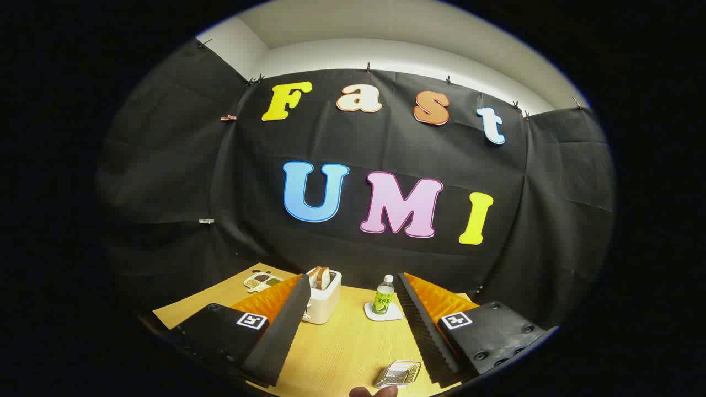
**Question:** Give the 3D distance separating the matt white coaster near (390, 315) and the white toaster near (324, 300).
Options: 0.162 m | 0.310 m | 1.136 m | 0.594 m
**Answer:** 0.310 m

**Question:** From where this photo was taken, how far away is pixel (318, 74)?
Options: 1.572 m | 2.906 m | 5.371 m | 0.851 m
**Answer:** 0.851 m

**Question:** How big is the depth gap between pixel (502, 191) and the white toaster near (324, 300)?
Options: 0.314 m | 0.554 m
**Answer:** 0.314 m

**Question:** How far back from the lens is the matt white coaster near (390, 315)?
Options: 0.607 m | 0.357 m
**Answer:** 0.607 m

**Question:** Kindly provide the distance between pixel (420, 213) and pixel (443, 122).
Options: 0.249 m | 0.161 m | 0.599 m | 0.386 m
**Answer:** 0.599 m

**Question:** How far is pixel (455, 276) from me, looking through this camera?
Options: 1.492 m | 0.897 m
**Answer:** 0.897 m

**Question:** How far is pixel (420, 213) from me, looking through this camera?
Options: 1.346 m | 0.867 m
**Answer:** 0.867 m

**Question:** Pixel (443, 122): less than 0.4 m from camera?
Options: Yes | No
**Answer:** No

